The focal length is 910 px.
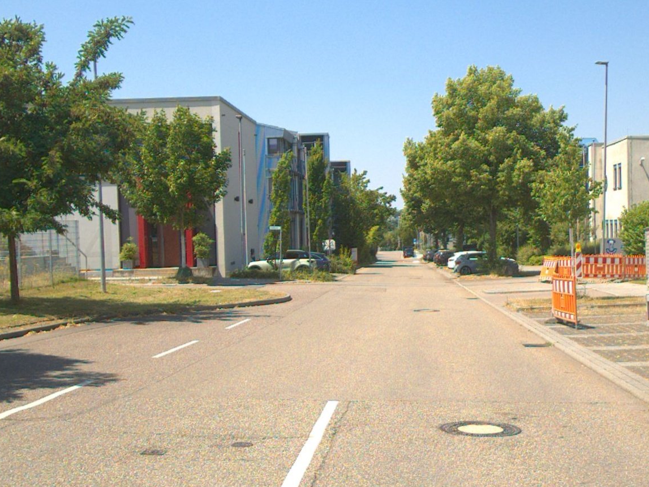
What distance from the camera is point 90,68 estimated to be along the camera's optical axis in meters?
23.9

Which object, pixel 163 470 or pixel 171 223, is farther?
pixel 171 223

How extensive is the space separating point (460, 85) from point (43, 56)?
3210cm

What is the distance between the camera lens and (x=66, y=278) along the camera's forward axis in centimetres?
3243

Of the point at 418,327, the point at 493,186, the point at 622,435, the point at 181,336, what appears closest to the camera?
the point at 622,435

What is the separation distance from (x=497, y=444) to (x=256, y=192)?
185ft

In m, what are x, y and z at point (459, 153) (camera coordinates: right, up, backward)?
(7.39, 4.67, -49.68)

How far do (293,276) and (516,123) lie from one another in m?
15.2

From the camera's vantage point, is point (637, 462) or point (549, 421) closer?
point (637, 462)

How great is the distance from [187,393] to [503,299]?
21.7m

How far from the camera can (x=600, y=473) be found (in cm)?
679

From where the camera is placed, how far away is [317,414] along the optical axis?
936 centimetres

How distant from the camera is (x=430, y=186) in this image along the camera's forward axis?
5290 centimetres

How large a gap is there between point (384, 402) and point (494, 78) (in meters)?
44.7

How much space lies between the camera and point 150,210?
154 ft

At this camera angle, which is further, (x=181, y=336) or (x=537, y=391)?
(x=181, y=336)

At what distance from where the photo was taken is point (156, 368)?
13307mm

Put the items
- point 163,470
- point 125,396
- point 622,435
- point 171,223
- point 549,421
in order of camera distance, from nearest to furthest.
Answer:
point 163,470
point 622,435
point 549,421
point 125,396
point 171,223

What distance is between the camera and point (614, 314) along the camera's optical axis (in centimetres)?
2260

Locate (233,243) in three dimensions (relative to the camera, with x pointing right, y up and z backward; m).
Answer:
(-5.36, -0.02, -54.54)

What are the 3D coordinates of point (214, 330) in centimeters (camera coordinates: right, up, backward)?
(-241, -182, -2019)

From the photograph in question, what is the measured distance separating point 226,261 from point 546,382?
136ft

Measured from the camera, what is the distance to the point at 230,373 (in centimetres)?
1273
